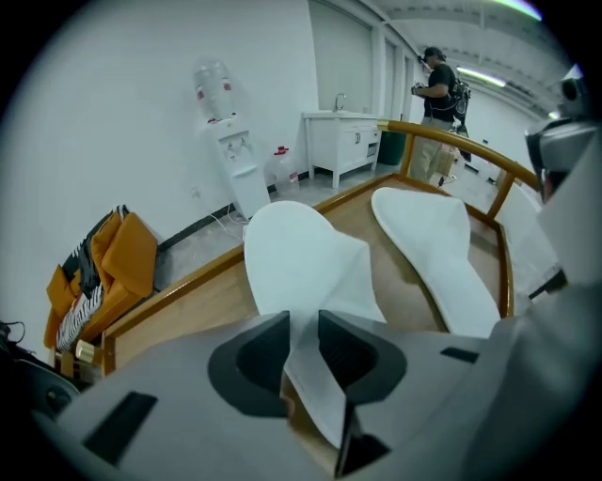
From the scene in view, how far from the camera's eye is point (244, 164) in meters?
0.979

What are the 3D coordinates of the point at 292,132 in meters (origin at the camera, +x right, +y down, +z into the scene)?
(-0.108, -1.156, 1.276)

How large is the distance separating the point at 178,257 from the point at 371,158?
250.8cm

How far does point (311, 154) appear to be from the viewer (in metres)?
1.506

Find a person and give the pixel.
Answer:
(438, 95)

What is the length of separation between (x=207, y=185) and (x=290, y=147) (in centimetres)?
92.9

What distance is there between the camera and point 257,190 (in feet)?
3.853

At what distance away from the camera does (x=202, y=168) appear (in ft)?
3.256

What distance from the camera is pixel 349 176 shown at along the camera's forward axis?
69.33 inches

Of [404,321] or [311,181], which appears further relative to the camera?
[311,181]

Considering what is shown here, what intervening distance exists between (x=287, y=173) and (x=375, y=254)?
4.549 ft

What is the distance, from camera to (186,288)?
129 mm

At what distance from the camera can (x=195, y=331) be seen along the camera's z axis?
0.345ft

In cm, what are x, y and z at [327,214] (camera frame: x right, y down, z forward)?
(3.8, -4.2, 20.9)

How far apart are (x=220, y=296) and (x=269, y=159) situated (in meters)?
1.515

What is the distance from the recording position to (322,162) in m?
1.477

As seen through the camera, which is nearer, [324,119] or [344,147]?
[324,119]

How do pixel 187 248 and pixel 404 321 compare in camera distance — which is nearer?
pixel 404 321
